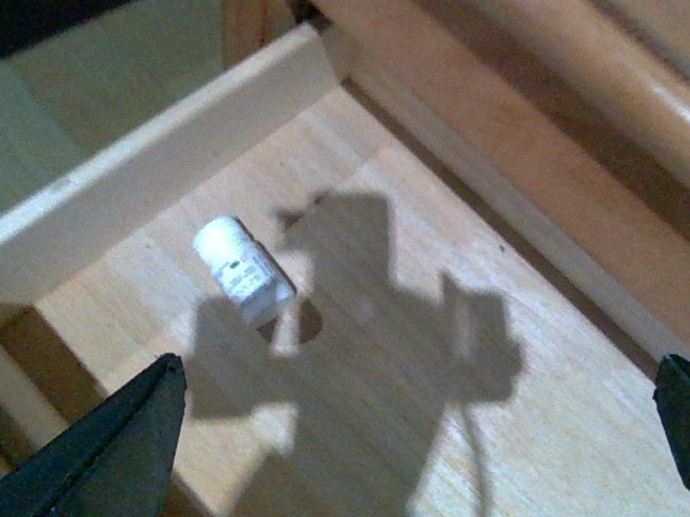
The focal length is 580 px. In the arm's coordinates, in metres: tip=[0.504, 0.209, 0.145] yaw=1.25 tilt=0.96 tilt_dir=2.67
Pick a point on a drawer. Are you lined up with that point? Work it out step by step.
Drawer: pixel (442, 421)
Spot straight below the gripper: (290, 456)
Gap right in the image: about 0.075 m
Gap up in the image: about 0.019 m
Image right, in the arm's axes = (cos(yaw), sin(yaw)) = (cos(1.25), sin(1.25)) = (0.315, 0.949)
Image up, in the arm's axes = (-sin(yaw), cos(yaw)) = (-0.949, 0.315)
Move = gap right * image right + gap up * image up = 0.075 * (0.315, 0.949) + 0.019 * (-0.949, 0.315) = (0.006, 0.077) m
Goal = tip + move = (0.504, 0.209) + (0.006, 0.077) = (0.510, 0.286) m
Length of the move = sqrt(0.006^2 + 0.077^2) = 0.077 m
Lined up (within 0.02 m)? 0.077 >= 0.02, so no
